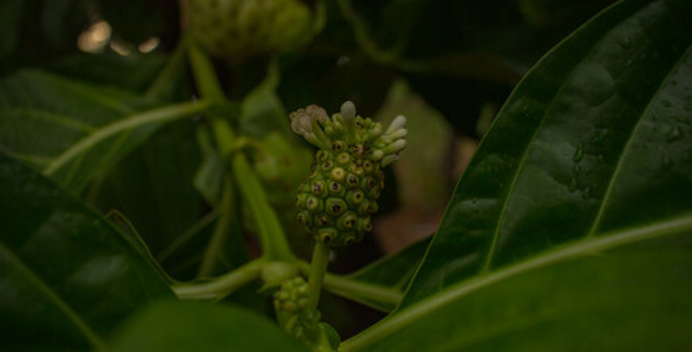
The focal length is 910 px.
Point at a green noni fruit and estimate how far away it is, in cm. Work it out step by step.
Location: (345, 170)
Edges: (332, 245), (352, 103)
Size in pixels = √((352 − 332)² + (245 − 103)²) = 143 px
True size ≈ 3.5 cm
Depth = focal length × true size ÷ size in pixels = 910 × 3.5 ÷ 143 = 22.3 cm
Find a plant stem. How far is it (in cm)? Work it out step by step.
Location: (241, 165)
Edges: (189, 43), (282, 260)
Size in pixels = √((282 − 189)² + (260 − 43)²) = 236 px
True size ≈ 8.0 cm
Depth = focal length × true size ÷ size in pixels = 910 × 8.0 ÷ 236 = 30.8 cm
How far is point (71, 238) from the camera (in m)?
0.214
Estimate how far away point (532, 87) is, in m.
0.235
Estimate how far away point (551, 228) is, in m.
0.233
